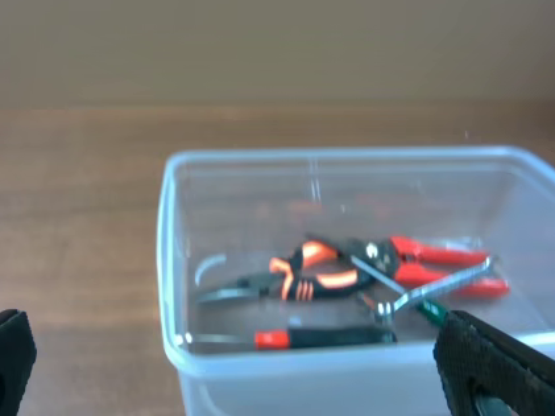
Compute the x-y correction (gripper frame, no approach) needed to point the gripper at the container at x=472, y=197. 8.3 in to the right, 4.4 in down
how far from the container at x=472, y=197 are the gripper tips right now approx. 14.2 in
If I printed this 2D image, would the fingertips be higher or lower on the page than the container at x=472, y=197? lower
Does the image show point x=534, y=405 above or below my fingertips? below
